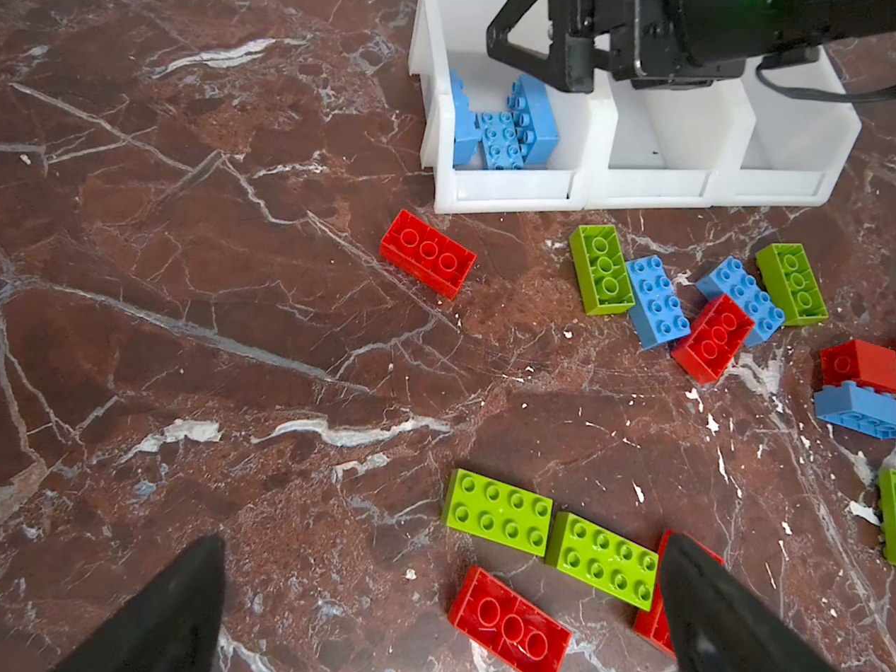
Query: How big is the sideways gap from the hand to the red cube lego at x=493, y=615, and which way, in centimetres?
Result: 3.2 centimetres right.
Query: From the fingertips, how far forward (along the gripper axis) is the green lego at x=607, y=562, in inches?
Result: Approx. 5.2 inches.
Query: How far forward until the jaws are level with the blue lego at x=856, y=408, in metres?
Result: Approx. 0.218 metres.
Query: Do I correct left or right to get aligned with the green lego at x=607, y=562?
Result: Right.
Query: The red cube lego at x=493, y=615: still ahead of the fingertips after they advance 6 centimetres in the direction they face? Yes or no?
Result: Yes.
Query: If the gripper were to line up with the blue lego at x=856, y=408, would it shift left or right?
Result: Right.
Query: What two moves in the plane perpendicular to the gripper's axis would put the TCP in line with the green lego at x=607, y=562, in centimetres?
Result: 10.5 centimetres right; 18.3 centimetres down.
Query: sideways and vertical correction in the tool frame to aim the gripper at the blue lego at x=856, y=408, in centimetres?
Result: 31.7 centimetres right; 14.5 centimetres down.
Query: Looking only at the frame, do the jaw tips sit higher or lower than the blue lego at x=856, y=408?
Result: Lower.
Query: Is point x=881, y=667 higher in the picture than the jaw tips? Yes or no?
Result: No.
